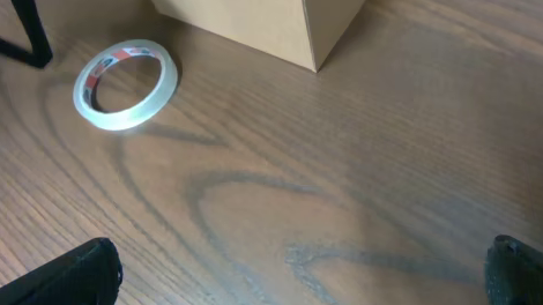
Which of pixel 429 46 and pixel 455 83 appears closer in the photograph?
pixel 455 83

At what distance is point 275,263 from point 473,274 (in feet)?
0.41

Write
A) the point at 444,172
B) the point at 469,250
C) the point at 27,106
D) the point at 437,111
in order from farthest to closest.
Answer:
the point at 27,106 → the point at 437,111 → the point at 444,172 → the point at 469,250

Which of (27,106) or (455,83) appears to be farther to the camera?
(27,106)

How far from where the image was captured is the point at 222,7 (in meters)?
0.31

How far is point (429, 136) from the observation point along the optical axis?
0.27m

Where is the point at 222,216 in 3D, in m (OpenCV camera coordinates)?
(-0.035, 0.046, 0.277)

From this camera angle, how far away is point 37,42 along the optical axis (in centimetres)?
26.4

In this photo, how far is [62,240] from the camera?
0.30m

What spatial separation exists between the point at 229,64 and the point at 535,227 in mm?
268

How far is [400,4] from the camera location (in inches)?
13.10

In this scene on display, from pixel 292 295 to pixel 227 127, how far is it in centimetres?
13.9

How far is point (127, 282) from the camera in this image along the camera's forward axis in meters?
0.27

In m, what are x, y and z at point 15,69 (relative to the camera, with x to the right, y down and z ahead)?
(-0.261, -0.085, 0.396)

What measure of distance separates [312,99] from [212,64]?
0.10 meters

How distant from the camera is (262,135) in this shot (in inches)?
11.81

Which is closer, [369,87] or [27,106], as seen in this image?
[369,87]

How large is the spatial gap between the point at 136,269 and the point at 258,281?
0.09 metres

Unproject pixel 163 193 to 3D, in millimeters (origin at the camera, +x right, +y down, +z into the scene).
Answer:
(-82, 31, 296)

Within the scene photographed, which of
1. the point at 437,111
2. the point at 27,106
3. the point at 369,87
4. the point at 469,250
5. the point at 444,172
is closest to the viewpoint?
the point at 469,250

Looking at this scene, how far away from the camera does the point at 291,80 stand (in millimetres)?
319

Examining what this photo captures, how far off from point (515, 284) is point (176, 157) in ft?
0.86

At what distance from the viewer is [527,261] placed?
3.09 inches
